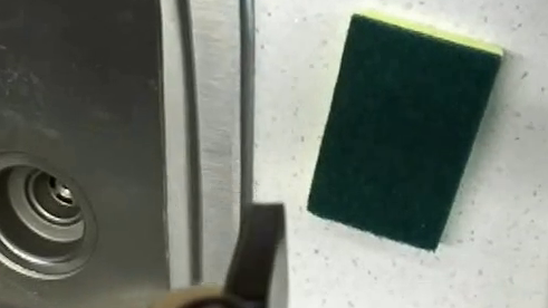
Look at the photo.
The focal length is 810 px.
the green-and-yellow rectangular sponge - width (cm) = 7
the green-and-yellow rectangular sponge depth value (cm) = 37
